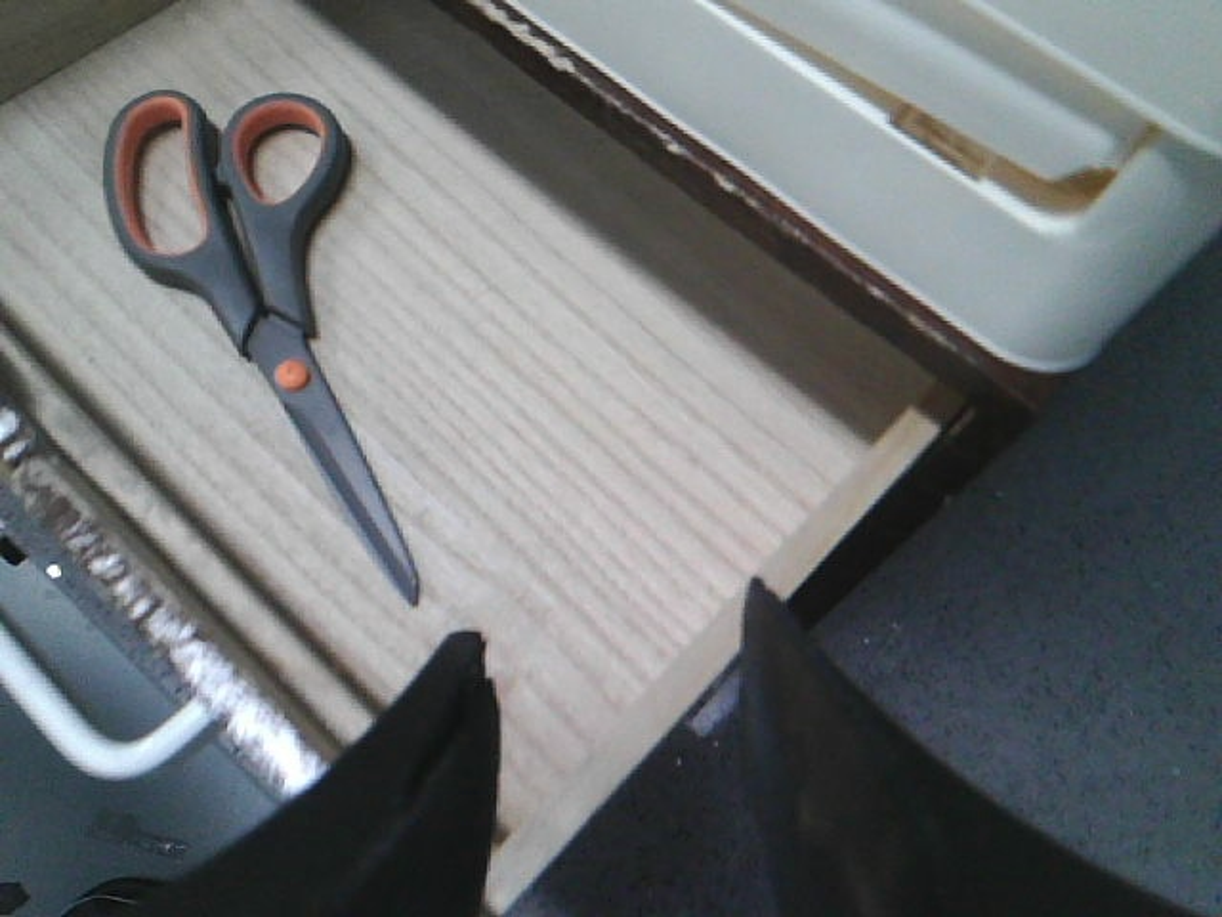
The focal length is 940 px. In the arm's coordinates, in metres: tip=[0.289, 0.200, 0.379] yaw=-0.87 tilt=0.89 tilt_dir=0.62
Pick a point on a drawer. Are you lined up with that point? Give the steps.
Drawer: at (617, 421)
Where the gripper would land if lowered vertically: (588, 814)
Offset right in the image ≈ 0.011 m
Offset up in the image ≈ 0.120 m
Image right, in the arm's axes = (cos(yaw), sin(yaw)) = (cos(-0.87), sin(-0.87)) = (0.645, -0.764)
Image up, in the arm's axes = (-sin(yaw), cos(yaw)) = (0.764, 0.645)
Move = offset right · image right + offset up · image up = 0.011 · (0.645, -0.764) + 0.120 · (0.764, 0.645) = (0.099, 0.069) m
Target = tip + move = (0.289, 0.200) + (0.099, 0.069) = (0.388, 0.269) m
Length of the move = √(0.099² + 0.069²) = 0.121 m
Lined up (within 0.02 m)? 0.121 ≥ 0.02, so no
